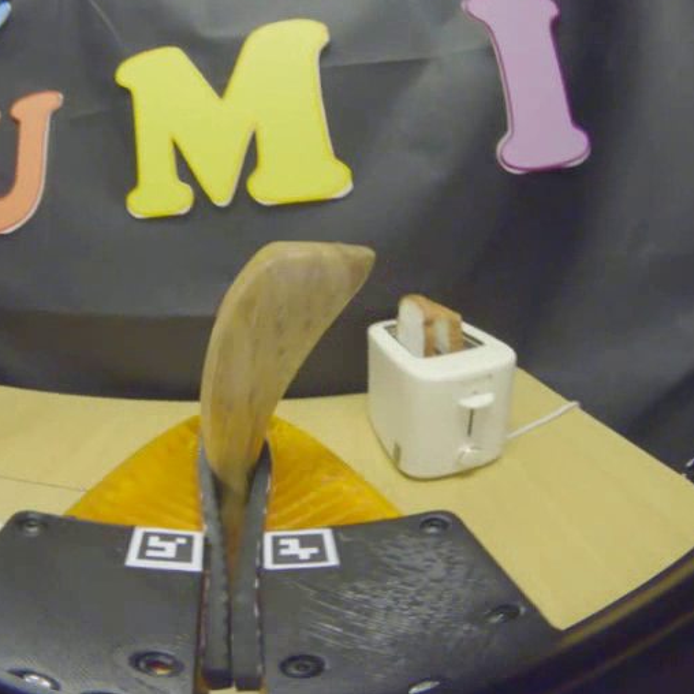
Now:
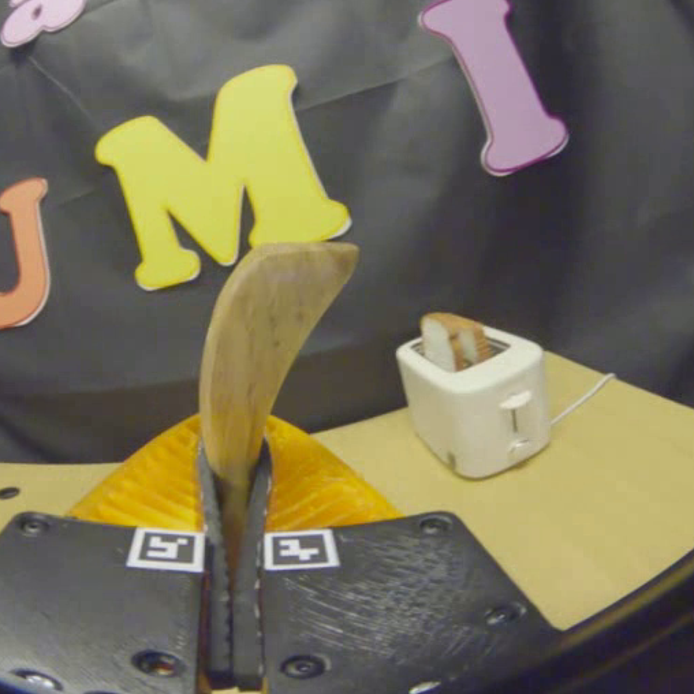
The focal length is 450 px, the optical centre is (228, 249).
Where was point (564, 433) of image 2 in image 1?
[517, 450]
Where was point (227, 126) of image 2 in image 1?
[250, 70]
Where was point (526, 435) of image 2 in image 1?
[478, 441]
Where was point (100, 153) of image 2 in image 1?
[120, 75]
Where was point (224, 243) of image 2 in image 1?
[222, 183]
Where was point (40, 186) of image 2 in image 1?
[55, 99]
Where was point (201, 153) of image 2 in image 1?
[218, 91]
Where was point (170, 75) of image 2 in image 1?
[205, 14]
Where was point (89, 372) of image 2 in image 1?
[58, 292]
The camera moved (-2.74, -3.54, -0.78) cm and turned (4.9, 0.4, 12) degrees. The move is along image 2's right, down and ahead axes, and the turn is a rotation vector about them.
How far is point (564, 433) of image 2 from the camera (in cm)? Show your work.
Same point in image 1: (517, 450)
Lens distortion: too large to triangulate
Depth by eye ≈ 39.4 cm
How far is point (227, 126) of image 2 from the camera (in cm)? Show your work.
Same point in image 1: (250, 70)
Lens distortion: too large to triangulate
Depth by eye ≈ 64.0 cm
